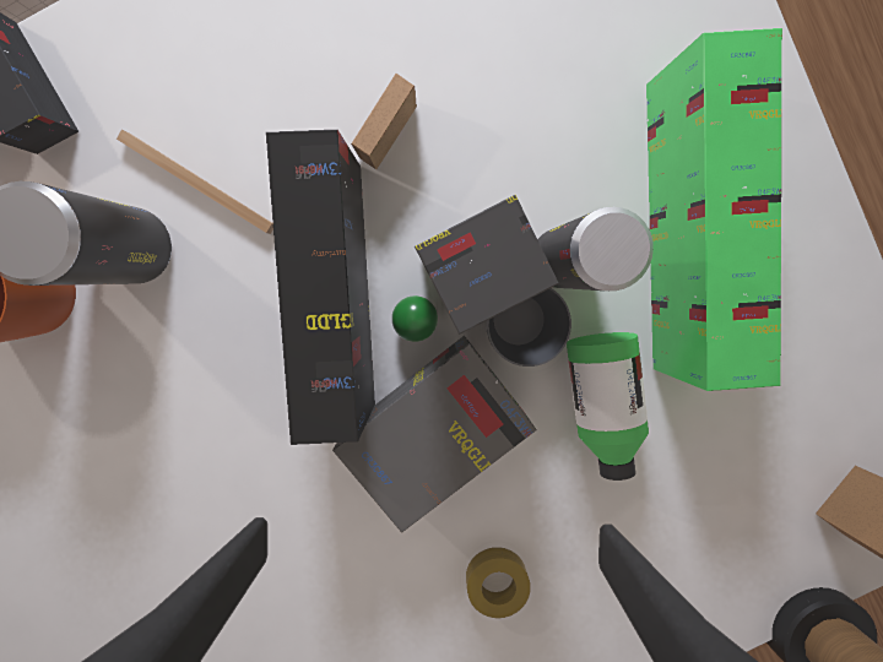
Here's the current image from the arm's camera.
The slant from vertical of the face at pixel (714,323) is 89 degrees.
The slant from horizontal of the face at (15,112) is 0 degrees.
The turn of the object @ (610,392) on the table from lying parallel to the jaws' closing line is 80 degrees.
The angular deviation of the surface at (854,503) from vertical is 0 degrees.
